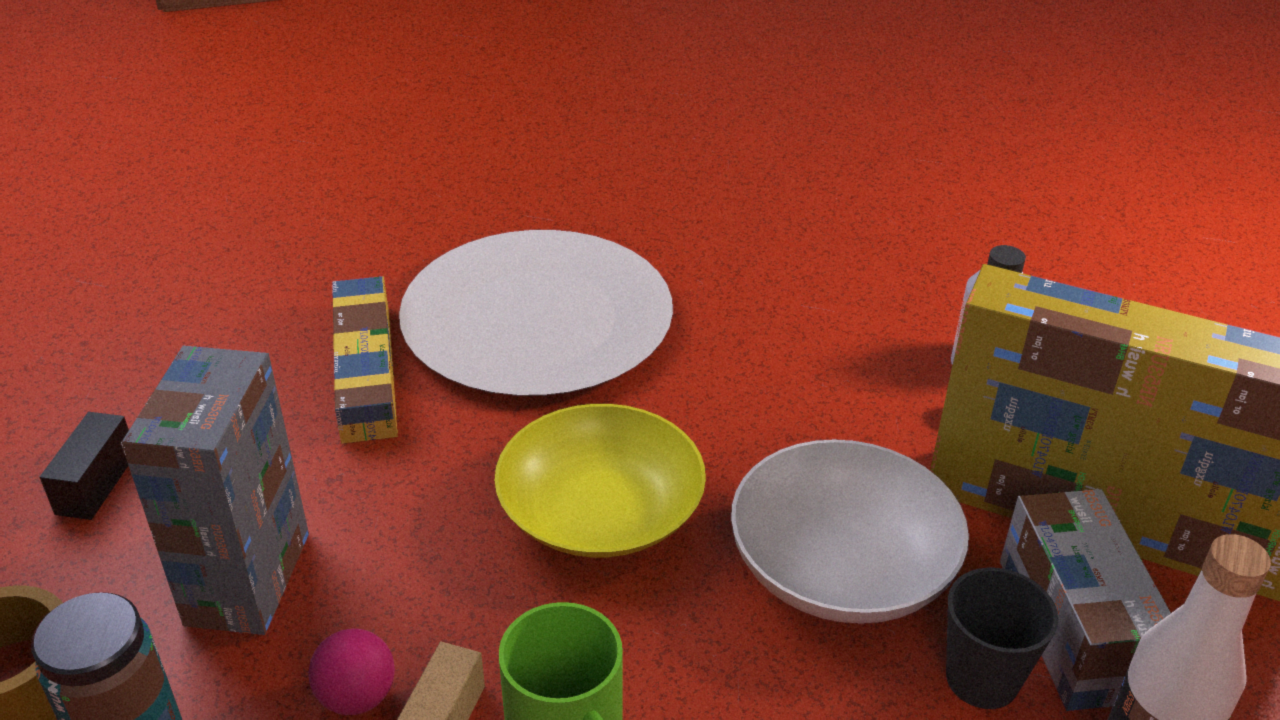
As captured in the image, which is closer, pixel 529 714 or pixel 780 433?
pixel 529 714

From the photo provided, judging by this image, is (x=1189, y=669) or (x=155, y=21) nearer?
(x=1189, y=669)

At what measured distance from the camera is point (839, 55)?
164.9 centimetres

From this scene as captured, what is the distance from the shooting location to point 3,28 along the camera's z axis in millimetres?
1684

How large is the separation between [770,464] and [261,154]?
75.3cm

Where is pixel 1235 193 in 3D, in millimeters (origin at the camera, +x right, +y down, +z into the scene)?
(649, -181, 1402)

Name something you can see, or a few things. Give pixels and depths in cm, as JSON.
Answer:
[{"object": "cup", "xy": [998, 622], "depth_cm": 90.2}, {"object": "bottle", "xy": [1198, 643], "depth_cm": 71.3}]

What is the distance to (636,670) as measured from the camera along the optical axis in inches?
35.67

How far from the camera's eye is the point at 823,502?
3.351 feet

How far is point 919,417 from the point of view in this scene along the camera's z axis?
3.657 ft

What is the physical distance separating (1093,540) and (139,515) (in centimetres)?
72.3

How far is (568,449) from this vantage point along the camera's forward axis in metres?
1.060

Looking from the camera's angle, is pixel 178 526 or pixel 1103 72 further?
pixel 1103 72

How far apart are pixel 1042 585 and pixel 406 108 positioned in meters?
0.955

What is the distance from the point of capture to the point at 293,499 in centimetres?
96.0

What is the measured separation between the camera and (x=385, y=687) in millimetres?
857

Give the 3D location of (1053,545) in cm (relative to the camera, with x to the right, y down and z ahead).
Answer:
(29.0, 13.0, 90.3)

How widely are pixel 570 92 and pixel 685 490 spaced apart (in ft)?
2.316
